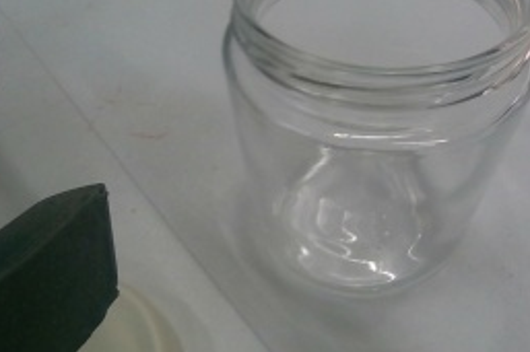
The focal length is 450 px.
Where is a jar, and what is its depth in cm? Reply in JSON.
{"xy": [380, 52], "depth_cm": 26.4}
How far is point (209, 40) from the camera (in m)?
0.277
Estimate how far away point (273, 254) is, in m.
0.183
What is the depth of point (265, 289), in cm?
17.4
